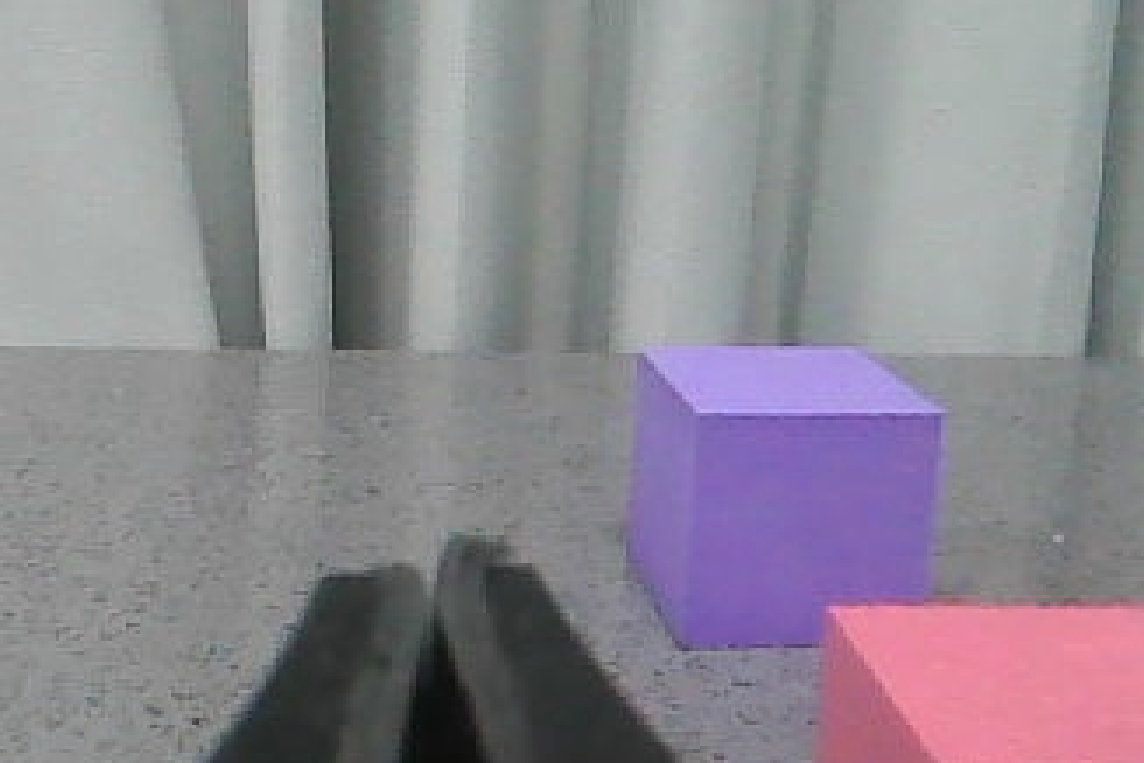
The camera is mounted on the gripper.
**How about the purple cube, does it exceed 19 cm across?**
No.

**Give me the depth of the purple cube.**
About 40.9 cm.

